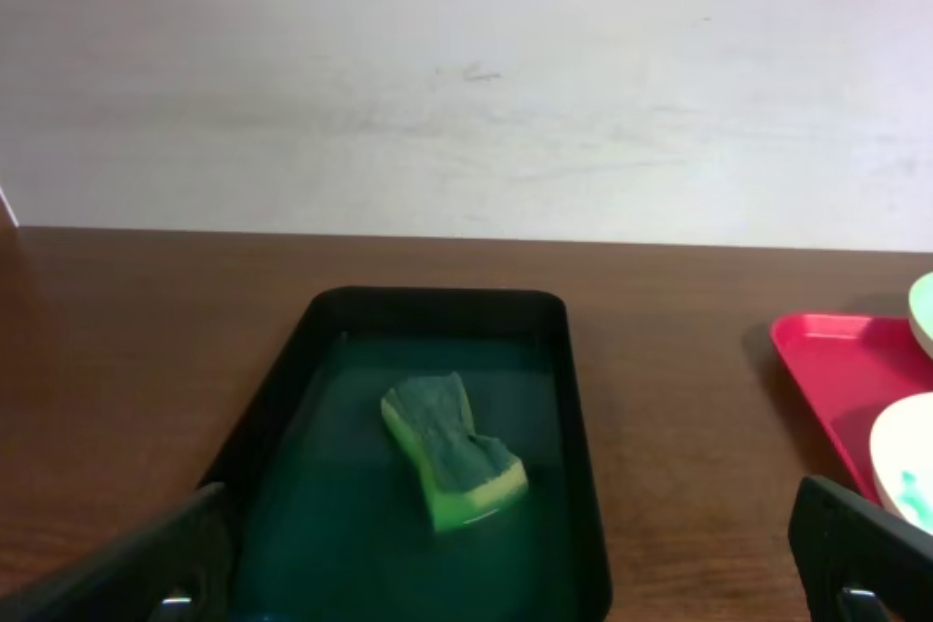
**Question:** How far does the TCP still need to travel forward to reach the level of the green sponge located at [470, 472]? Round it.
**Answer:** Around 15 cm forward.

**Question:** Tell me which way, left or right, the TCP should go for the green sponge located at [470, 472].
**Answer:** Looks like left.

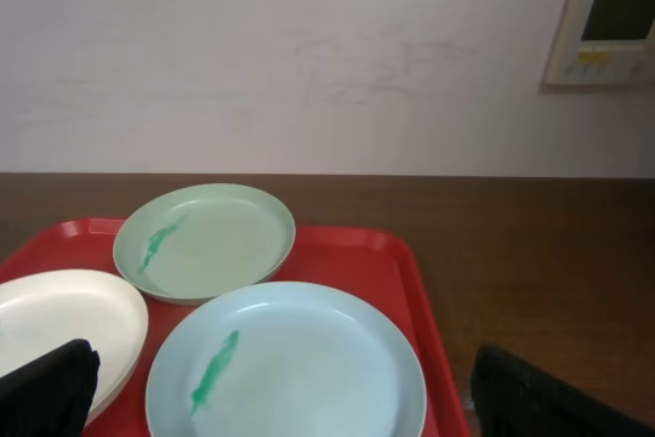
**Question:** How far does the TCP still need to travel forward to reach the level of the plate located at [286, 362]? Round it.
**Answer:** Around 15 cm forward.

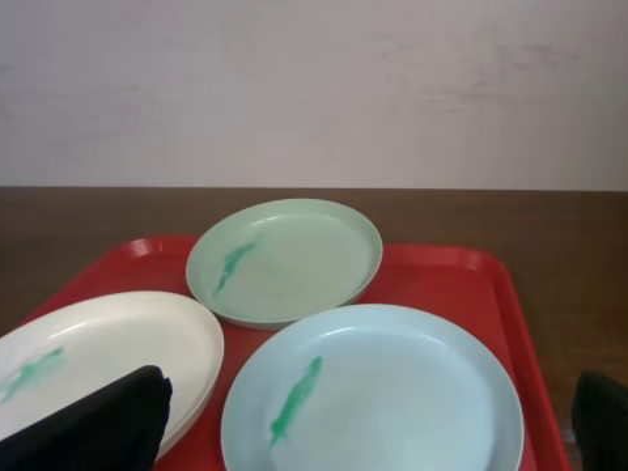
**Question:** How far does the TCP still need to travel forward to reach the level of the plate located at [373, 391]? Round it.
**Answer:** Around 15 cm forward.

